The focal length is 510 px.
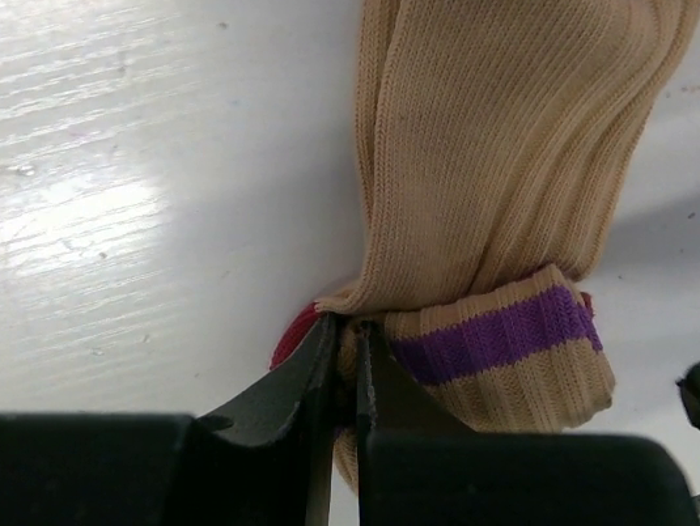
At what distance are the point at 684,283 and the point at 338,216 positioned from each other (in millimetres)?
136

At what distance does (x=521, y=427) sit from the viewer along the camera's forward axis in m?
0.13

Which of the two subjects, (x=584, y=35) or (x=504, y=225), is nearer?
(x=584, y=35)

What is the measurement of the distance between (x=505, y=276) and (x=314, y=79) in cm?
7.7

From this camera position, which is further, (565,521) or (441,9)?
(441,9)

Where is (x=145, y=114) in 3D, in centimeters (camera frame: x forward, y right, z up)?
(12.4, -4.9, 3.5)

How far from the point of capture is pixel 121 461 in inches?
1.31

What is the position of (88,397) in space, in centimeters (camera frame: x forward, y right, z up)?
(15.8, -8.0, -4.1)

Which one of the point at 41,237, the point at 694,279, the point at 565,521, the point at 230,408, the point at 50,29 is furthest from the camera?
the point at 694,279

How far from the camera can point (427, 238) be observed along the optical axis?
0.457ft

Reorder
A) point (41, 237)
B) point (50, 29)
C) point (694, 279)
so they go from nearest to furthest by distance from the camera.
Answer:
1. point (50, 29)
2. point (41, 237)
3. point (694, 279)

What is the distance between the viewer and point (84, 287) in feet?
0.46

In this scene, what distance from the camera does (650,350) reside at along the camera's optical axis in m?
0.20

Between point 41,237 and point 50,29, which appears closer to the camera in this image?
point 50,29

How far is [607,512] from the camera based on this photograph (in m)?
0.03

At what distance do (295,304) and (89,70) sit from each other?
0.08m

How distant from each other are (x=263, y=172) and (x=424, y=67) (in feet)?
0.16

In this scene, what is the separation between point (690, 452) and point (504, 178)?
7.63 inches

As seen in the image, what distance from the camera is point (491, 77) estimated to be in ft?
0.41

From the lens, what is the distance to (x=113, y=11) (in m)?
0.11

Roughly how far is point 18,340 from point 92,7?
91 millimetres

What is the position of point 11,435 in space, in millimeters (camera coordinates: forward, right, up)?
(35, -23, -12)

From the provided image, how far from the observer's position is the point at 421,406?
0.276ft
